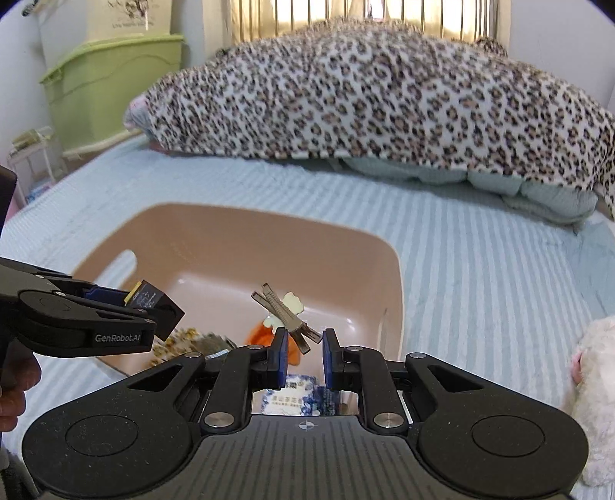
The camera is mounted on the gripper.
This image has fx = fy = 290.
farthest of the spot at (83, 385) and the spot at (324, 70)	The spot at (324, 70).
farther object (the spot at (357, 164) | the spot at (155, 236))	The spot at (357, 164).
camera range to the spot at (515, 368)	25.1 cm.
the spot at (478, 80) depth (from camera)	40.1 cm.
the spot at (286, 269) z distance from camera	31.5 cm.
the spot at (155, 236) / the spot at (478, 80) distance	62.7 cm.
